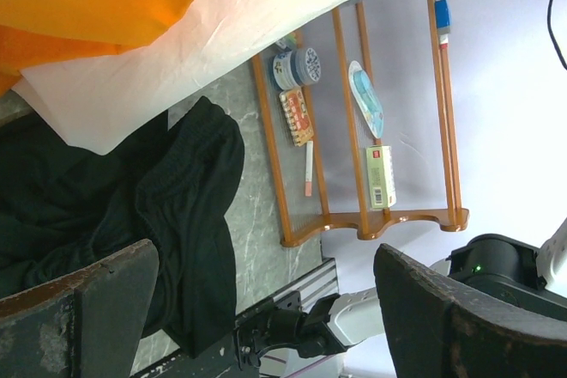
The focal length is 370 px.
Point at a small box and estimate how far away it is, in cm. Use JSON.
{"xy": [380, 171], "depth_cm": 66.0}
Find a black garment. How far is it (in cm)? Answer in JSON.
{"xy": [49, 204], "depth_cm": 33.5}
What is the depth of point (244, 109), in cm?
62.6
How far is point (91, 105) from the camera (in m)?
0.239
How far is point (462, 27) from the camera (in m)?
0.695
